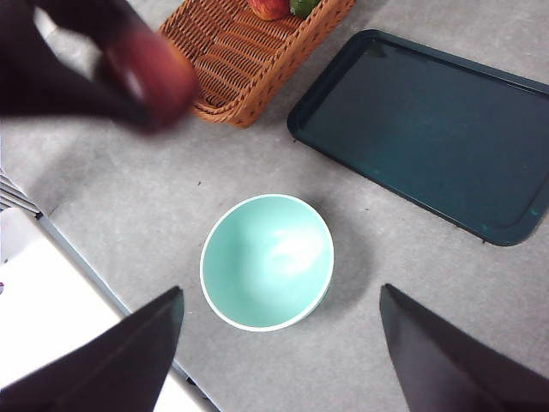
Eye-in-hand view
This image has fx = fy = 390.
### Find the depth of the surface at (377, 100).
422 millimeters

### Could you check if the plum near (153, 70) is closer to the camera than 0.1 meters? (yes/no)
No

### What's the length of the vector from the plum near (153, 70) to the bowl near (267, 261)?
241 millimeters

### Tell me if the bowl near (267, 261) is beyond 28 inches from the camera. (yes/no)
No

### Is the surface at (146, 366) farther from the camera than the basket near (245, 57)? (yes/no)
No

